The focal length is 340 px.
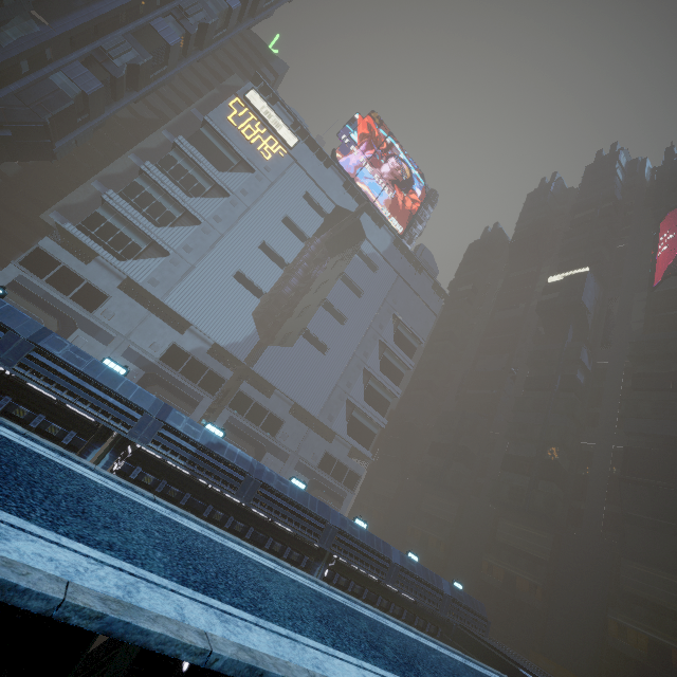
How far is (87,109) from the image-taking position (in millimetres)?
36125

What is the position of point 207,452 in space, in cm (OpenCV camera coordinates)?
(-660, 575, 1711)

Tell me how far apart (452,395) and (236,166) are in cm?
5107

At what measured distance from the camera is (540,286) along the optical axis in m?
63.4

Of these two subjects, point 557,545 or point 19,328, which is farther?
point 557,545

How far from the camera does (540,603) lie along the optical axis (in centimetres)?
3338

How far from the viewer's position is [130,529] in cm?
443

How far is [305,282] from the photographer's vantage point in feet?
257

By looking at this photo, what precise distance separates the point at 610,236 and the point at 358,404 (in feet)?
163

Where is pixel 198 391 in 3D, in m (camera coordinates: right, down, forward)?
(-16.98, 6.47, 41.00)

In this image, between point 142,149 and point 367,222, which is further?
point 367,222

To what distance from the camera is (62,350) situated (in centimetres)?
1459

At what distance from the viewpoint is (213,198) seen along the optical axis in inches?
1774

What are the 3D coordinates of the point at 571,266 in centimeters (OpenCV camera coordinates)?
(3867, -1201, 5612)

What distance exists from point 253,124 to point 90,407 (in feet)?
161

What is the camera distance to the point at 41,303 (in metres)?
34.1

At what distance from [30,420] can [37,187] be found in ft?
162

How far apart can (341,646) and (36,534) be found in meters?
4.23

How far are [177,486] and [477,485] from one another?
42469 mm

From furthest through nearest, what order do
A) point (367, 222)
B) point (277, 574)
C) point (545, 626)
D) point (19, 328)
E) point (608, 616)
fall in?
point (367, 222), point (545, 626), point (608, 616), point (19, 328), point (277, 574)

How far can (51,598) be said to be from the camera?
2.33 m

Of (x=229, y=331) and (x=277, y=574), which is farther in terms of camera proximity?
(x=229, y=331)

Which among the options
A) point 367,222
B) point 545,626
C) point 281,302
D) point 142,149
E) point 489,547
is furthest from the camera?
point 281,302
